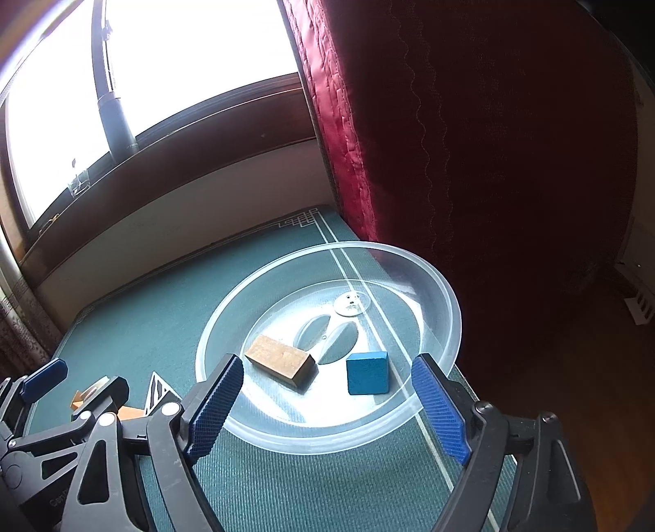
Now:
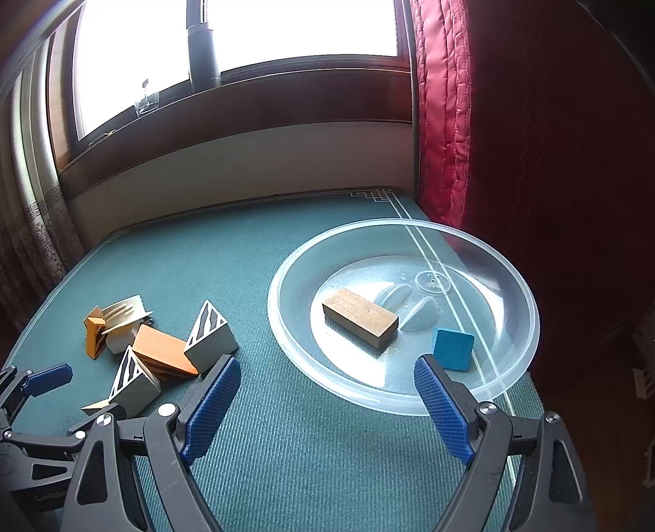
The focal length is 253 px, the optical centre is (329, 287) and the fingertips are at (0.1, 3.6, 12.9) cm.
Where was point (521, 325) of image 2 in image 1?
[442, 322]
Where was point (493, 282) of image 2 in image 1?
[408, 286]
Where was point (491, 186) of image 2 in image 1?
[396, 185]
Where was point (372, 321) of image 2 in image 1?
[286, 363]
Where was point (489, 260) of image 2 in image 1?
[402, 265]
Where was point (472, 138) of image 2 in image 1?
[361, 143]
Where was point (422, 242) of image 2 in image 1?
[343, 261]
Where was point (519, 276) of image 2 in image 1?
[435, 271]
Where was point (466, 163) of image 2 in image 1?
[362, 170]
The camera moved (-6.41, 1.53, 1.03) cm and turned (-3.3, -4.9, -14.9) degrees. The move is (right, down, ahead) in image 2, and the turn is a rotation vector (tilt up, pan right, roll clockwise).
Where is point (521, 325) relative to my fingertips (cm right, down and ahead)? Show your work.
Match in image 1: (442, 322)
Lens distortion: too large to triangulate
Depth ≈ 15.8 cm
Right of the camera ≈ 15.4 cm
Down from the camera ≈ 3.1 cm
Offset = (right, down, depth) − fingertips = (15.4, 3.1, 15.8) − (0.1, 3.6, 12.9) = (15.3, -0.5, 2.9) cm
Between the fingers? no
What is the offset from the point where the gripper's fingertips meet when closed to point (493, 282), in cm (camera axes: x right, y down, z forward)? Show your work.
Match in image 1: (408, 286)
Lens distortion: too large to triangulate
Depth ≈ 21.5 cm
Right of the camera ≈ 16.5 cm
Down from the camera ≈ -0.6 cm
Offset = (right, down, depth) − fingertips = (16.5, -0.6, 21.5) − (0.1, 3.6, 12.9) = (16.4, -4.2, 8.6) cm
Between the fingers? no
